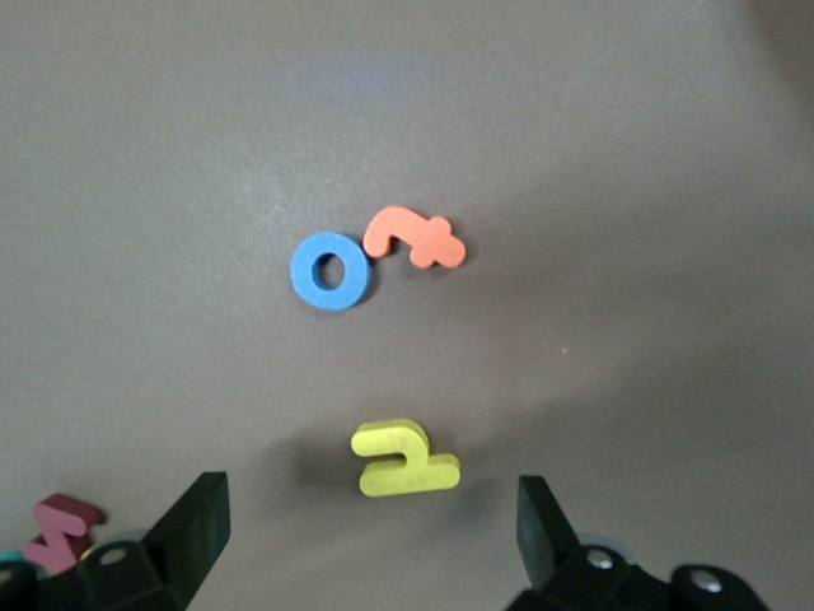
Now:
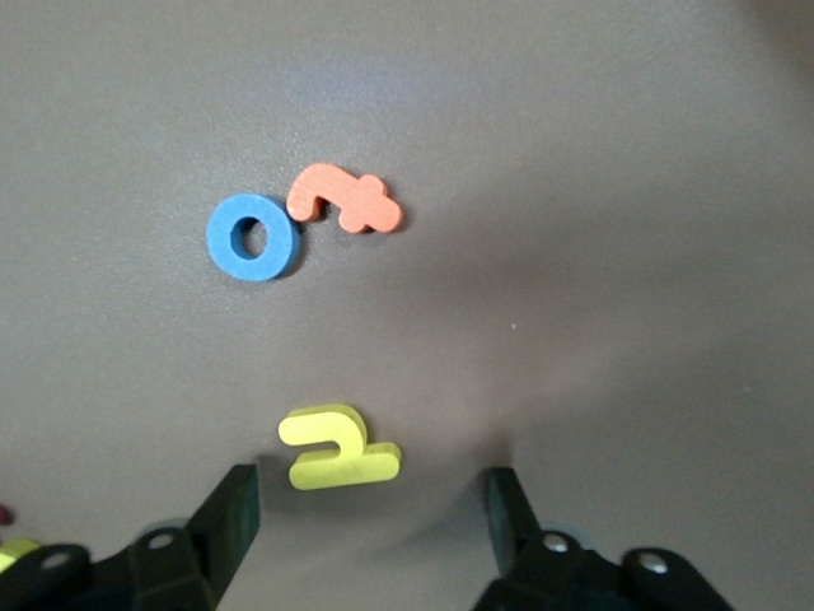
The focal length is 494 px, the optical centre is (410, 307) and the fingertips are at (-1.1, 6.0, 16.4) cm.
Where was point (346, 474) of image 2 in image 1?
[411, 482]
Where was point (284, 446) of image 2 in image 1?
[355, 457]
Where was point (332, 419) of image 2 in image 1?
[399, 433]
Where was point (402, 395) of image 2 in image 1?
[462, 411]
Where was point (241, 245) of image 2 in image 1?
[319, 276]
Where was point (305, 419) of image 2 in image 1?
[374, 432]
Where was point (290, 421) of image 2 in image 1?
[360, 435]
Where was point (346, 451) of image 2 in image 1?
[411, 461]
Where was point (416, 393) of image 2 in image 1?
[475, 410]
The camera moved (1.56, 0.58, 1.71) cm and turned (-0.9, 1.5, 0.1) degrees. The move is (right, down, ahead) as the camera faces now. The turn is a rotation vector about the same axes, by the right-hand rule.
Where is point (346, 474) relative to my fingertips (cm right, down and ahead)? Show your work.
Match in image 1: (411, 482)
Lens distortion: small
Without the rotation = (411, 482) rotated by (0.9, -1.5, -0.1) degrees = (398, 473)
Disparity in x = 398 − 346 = 52 px
Pixels from centre = 398 − 410 = -12 px
Depth = (focal length × move right − pixels from centre × move ahead) ÷ disparity = (494 × 1.56 − (-12) × 1.71) ÷ 52 = (770.64 − (-20.52)) ÷ 52 = 791.16 ÷ 52 = 15.2 cm
Right of the camera = (x − centre x) × depth ÷ focal length = (346 − 410) × 15.2 ÷ 494 = -2.0 cm
Down from the camera = (y − centre y) × depth ÷ focal length = (474 − 307) × 15.2 ÷ 494 = 5.1 cm
From the fingertips = (right, down, depth) − fingertips = (-2.0, 5.1, 15.2) − (-1.1, 6.0, 16.4) = (-0.9, -0.9, -1.2) cm
Between the fingers? yes
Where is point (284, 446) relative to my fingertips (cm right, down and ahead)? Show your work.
Match in image 1: (355, 457)
Lens distortion: small
Without the rotation = (355, 457) rotated by (0.9, -1.5, -0.1) degrees = (342, 449)
Disparity in x = 342 − 284 = 58 px
Pixels from centre = 342 − 410 = -68 px
Depth = (focal length × move right − pixels from centre × move ahead) ÷ disparity = (494 × 1.56 − (-68) × 1.71) ÷ 58 = (770.64 − (-116.28)) ÷ 58 = 886.92 ÷ 58 = 15.3 cm
Right of the camera = (x − centre x) × depth ÷ focal length = (284 − 410) × 15.3 ÷ 494 = -3.9 cm
Down from the camera = (y − centre y) × depth ÷ focal length = (446 − 307) × 15.3 ÷ 494 = 4.3 cm
From the fingertips = (right, down, depth) − fingertips = (-3.9, 4.3, 15.3) − (-1.1, 6.0, 16.4) = (-2.8, -1.7, -1.1) cm
Between the fingers? no
